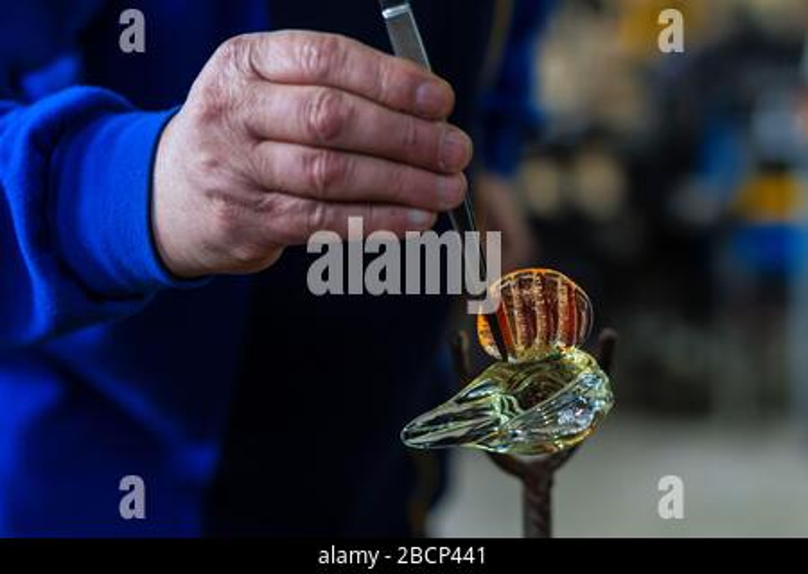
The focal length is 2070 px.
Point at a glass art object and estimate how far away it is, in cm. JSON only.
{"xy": [526, 377], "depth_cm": 82.7}
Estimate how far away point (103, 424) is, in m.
1.11
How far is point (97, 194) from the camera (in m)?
0.89
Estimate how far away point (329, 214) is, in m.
0.79
